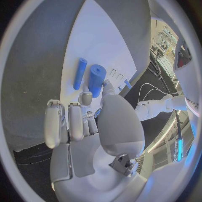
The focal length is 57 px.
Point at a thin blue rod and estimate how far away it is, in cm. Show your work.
Location: (79, 73)
Opposite edges: (76, 89), (83, 58)
Size in pixels = √((83 - 76)² + (89 - 58)²) = 32 px
Actual size ≈ 5.0 cm
Depth = focal length · actual size / size in pixels = 57 · 5.0 / 32 = 8.9 cm
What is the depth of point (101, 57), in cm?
10.8
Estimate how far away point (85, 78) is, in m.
0.123
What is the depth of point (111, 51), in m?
0.109
